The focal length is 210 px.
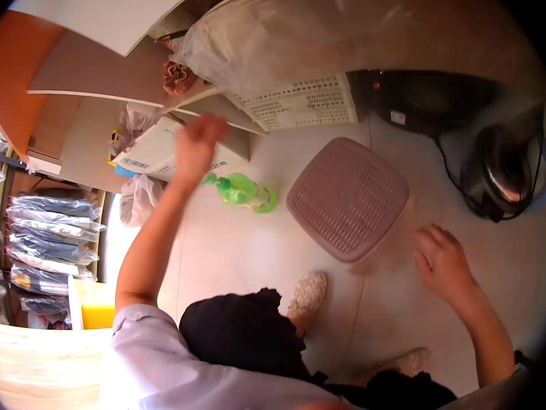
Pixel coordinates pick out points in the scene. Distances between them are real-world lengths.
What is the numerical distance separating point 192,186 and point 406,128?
0.64 metres

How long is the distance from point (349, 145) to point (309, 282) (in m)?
0.39

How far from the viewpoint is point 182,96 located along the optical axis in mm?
341

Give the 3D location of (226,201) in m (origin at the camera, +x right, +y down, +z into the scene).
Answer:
(-0.140, -0.011, 0.622)

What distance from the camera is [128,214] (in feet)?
2.78

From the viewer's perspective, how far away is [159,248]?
10.79 inches

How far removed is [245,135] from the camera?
86.8 cm

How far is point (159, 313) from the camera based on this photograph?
0.23 metres

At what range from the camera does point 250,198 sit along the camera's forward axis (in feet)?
2.09

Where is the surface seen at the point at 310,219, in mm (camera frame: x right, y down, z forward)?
(75, 30, 415)

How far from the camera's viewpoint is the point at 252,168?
2.749 ft

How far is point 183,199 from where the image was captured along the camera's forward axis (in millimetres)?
286

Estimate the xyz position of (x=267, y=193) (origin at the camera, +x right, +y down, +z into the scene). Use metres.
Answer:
(-0.017, -0.038, 0.678)

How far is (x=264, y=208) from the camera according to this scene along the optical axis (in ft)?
2.28

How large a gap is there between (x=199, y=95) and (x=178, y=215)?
0.725ft
